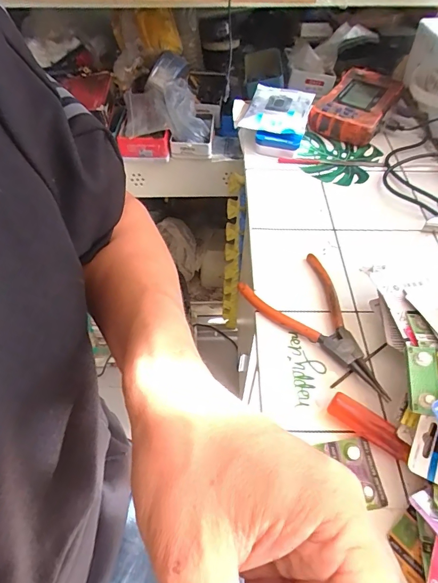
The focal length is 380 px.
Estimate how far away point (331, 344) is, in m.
0.361
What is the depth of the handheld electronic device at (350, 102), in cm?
58.7
